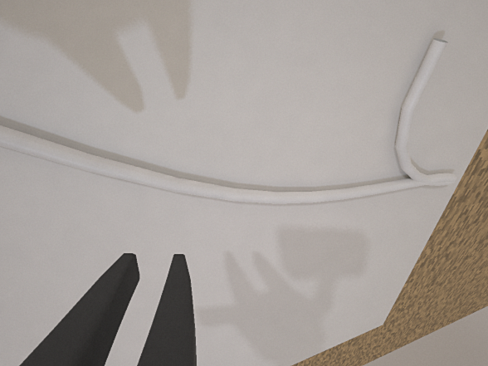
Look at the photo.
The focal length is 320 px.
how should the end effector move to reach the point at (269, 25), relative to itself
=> Right by 1.4 inches, up by 2.4 inches and forward by 2.4 inches.
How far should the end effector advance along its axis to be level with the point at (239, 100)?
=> Roughly 2.5 inches.
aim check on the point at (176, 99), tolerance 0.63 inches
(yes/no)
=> No.
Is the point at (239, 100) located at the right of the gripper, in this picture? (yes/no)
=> Yes.
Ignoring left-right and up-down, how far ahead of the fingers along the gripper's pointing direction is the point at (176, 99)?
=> Roughly 2.1 inches.
